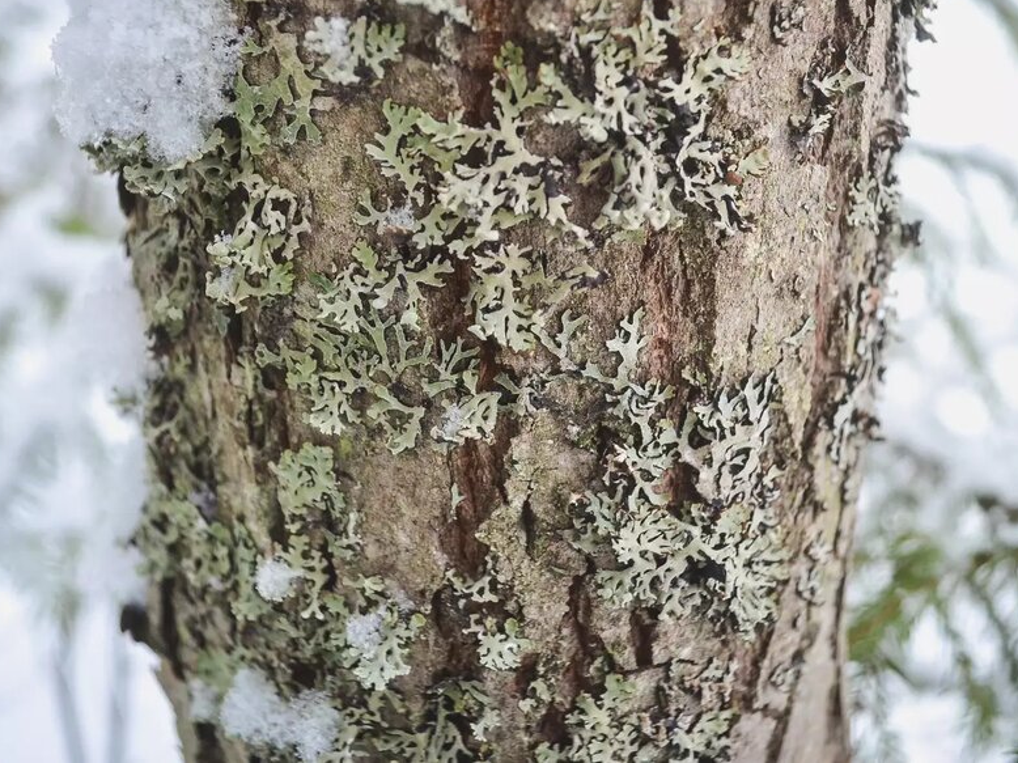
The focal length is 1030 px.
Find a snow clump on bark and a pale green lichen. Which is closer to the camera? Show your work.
Snow clump on bark: at (147, 56), depth ≈ 23.7 cm
Pale green lichen: at (700, 530), depth ≈ 26.5 cm
Depths: 23.7 < 26.5
Closer: snow clump on bark
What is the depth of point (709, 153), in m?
0.230
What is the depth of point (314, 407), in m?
0.254
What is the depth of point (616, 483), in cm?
25.3
